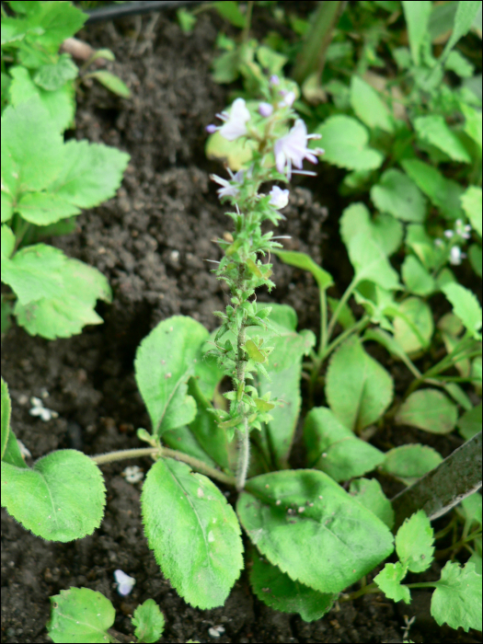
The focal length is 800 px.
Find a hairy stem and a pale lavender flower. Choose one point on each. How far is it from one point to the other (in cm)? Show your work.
Hairy stem: at (168, 454), depth ≈ 23.0 cm
Pale lavender flower: at (294, 148), depth ≈ 16.4 cm
Difference in the image plane ≈ 8.1 cm
Depth difference = 23.0 - 16.4 = 6.6 cm
Distance = √(difference in the image plane² + depth difference²) = √(8.1² + 6.6²) = 10.4 cm
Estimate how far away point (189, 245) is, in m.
0.288
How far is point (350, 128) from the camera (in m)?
0.306
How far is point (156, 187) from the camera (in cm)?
29.7
